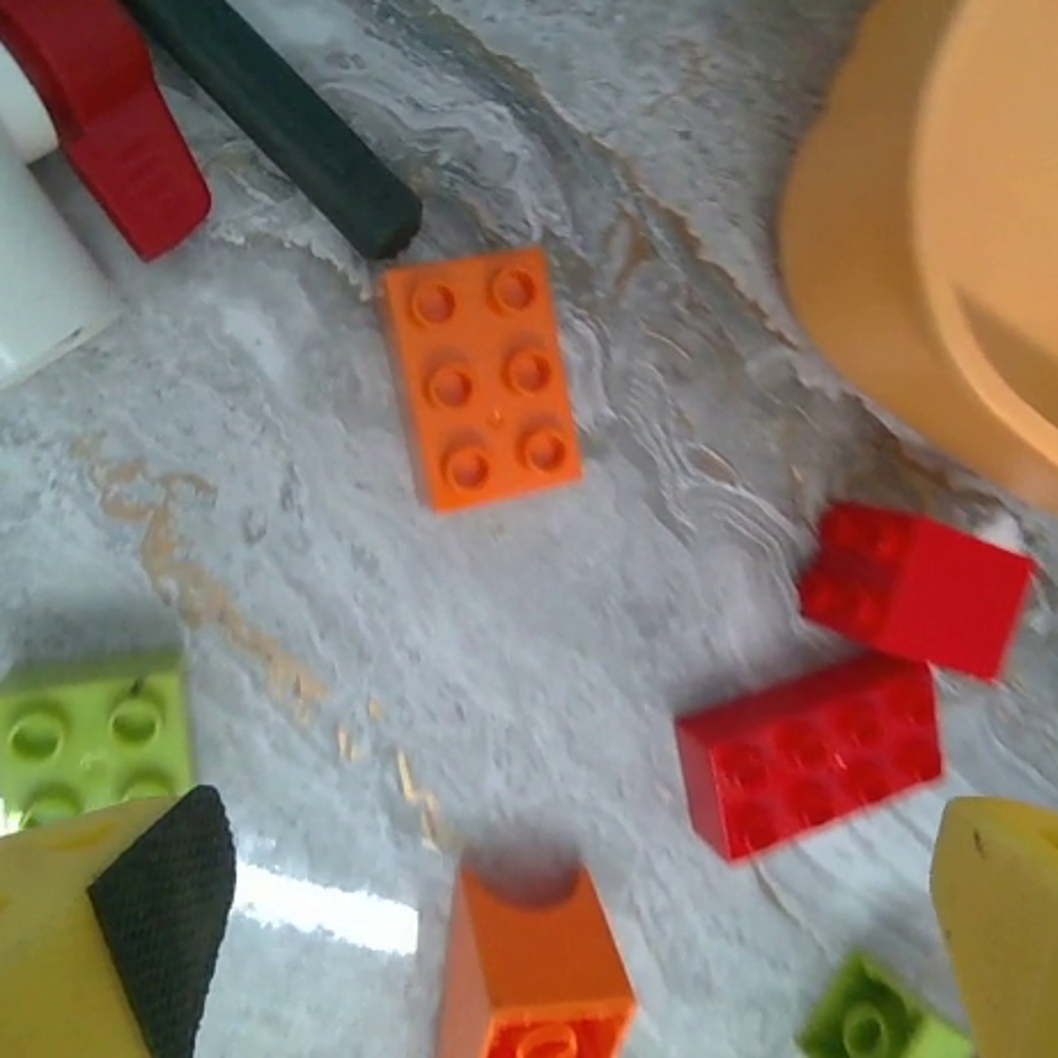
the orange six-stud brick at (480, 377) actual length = 4.7 centimetres
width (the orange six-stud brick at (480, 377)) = 3.2 centimetres
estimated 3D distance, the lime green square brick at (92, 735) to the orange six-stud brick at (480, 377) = 9.7 centimetres
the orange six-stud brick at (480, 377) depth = 17.7 centimetres
